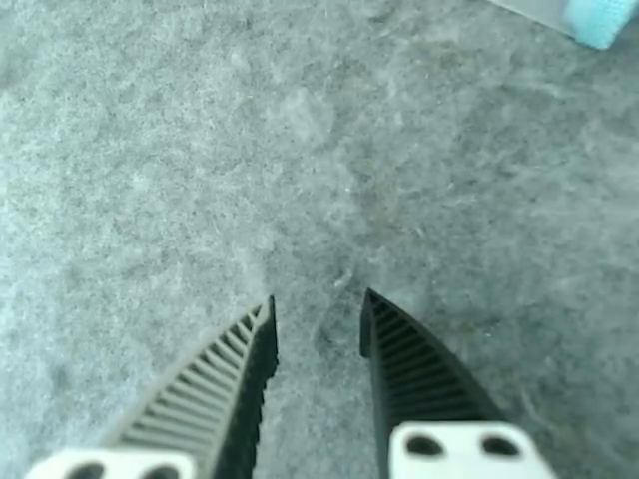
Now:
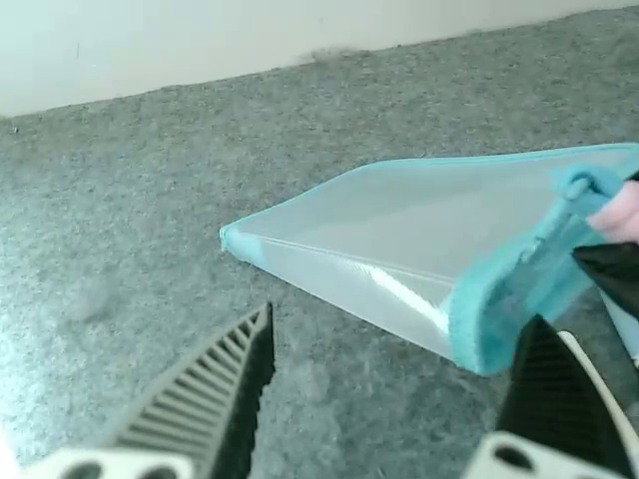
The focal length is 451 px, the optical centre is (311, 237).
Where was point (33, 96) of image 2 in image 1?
out of view
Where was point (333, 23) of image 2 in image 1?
out of view
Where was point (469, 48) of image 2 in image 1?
out of view
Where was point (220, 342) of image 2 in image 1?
on the gripper
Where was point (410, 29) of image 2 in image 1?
out of view
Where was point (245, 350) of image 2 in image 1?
on the gripper
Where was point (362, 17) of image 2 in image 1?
out of view
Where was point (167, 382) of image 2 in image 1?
on the gripper
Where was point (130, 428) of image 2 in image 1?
on the gripper
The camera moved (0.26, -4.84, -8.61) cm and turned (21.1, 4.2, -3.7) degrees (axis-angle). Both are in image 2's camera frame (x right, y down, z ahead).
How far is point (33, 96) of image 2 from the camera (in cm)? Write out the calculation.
Match in image 1: out of view, so can't triangulate
Depth ≈ 38.8 cm
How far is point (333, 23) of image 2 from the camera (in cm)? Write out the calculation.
Match in image 1: out of view, so can't triangulate
Depth ≈ 34.7 cm
